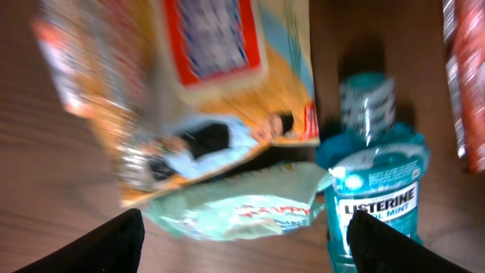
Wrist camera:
Judging from the image, the pale green printed packet is about 100 mm long.
